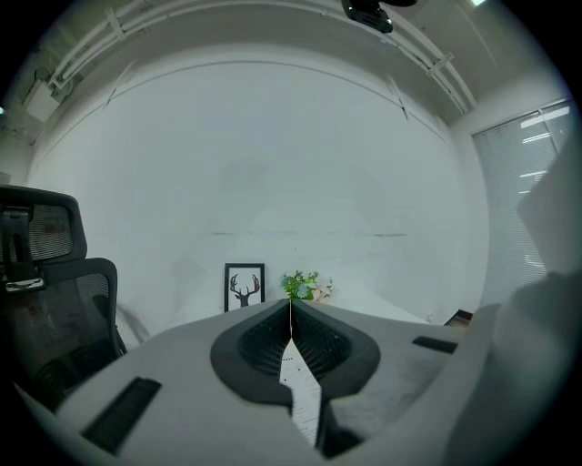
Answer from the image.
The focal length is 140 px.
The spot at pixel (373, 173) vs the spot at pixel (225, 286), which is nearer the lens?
The spot at pixel (225, 286)
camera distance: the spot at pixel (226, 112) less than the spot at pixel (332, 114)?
Yes
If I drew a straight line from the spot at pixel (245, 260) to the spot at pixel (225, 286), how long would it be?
Roughly 12 cm
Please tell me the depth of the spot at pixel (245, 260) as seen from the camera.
Roughly 51 cm
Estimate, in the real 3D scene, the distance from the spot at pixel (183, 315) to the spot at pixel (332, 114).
Roughly 122 cm
